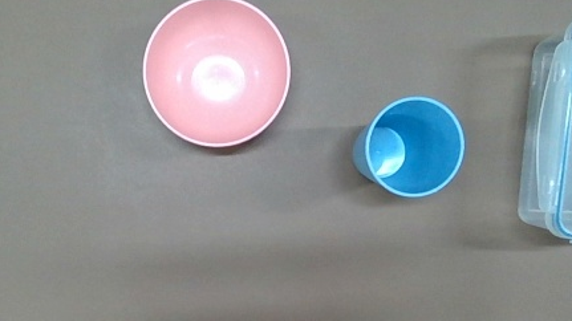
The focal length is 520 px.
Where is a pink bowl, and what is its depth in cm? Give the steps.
Position in the image: (218, 57)
Edge pixels: (164, 18), (269, 123)
Size in pixels = sqrt((269 - 164)^2 + (123 - 18)^2) = 148 px
Real size: about 13.4 cm
Distance = focal length * real size / size in pixels = 520 * 13.4 / 148 = 47.1 cm
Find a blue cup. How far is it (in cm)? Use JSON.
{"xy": [409, 150], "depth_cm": 52.0}
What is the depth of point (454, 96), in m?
0.524
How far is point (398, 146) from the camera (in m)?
0.527
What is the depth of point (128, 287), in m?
0.545
